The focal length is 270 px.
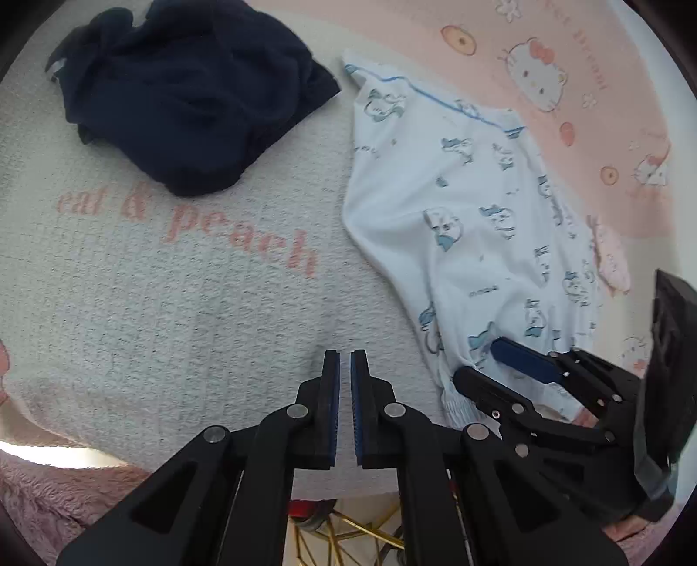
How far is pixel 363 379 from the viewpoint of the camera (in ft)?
0.297

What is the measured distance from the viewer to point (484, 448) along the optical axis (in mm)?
55

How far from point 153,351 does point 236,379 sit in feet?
0.148

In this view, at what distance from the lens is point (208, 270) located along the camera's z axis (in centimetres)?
12.0

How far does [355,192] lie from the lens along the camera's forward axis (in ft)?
0.503

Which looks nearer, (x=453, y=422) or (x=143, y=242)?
(x=143, y=242)

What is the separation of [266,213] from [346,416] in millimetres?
119

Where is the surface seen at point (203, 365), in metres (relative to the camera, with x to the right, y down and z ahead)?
(-0.068, 0.036, 0.112)

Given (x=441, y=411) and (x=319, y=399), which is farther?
(x=441, y=411)

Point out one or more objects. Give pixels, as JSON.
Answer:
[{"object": "navy garment", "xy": [192, 96]}]

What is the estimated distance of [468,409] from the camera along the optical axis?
151 mm

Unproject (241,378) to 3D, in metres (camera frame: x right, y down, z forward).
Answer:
(-0.051, 0.043, 0.118)

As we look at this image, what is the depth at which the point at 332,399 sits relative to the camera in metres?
0.079

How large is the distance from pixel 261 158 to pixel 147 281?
9.3cm

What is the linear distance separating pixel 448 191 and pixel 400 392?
0.476 ft

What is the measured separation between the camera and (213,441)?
0.056 m

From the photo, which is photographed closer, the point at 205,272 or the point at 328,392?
the point at 328,392

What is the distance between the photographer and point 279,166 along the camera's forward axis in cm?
14.3
